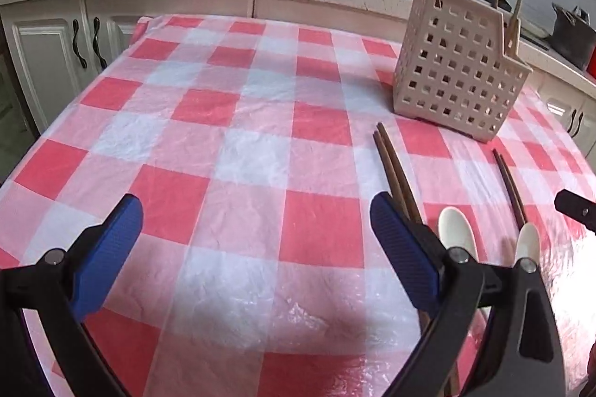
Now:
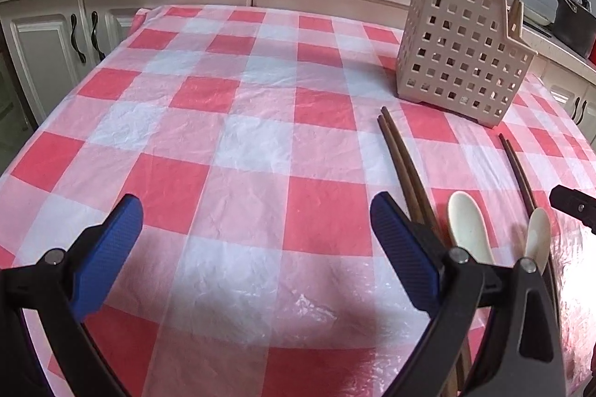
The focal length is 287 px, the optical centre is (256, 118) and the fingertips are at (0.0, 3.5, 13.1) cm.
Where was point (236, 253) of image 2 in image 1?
[234, 263]
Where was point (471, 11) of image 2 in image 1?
[468, 30]
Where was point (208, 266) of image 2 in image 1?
[208, 275]
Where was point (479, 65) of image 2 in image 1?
[475, 82]
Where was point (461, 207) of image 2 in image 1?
[451, 222]
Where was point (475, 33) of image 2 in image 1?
[471, 51]
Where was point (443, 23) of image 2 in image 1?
[440, 41]
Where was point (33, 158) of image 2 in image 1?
[36, 165]
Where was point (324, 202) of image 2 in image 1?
[319, 216]
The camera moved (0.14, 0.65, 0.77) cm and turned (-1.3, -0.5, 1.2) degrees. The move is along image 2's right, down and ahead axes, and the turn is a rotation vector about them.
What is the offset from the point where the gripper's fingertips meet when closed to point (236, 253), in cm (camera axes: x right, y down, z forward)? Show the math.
Same point in image 1: (234, 263)
Lens distortion: too large to triangulate
Depth by eye ~ 15.0 cm
Right of the camera ~ -1.2 cm
Down from the camera ~ 7.7 cm
Offset = (right, down, depth) - fingertips = (-1.2, 7.7, 15.0) - (0.0, 3.5, 13.1) = (-1.2, 4.2, 1.9) cm
Between the fingers? no
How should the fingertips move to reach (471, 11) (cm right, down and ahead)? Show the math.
Same point in image 1: (468, 30)
Lens distortion: too large to triangulate
Depth by eye ~ 19.7 cm
Right of the camera ~ 20.0 cm
Down from the camera ~ -9.9 cm
Offset = (right, down, depth) - fingertips = (20.0, -9.9, 19.7) - (0.0, 3.5, 13.1) = (20.0, -13.4, 6.6) cm
Between the fingers? no
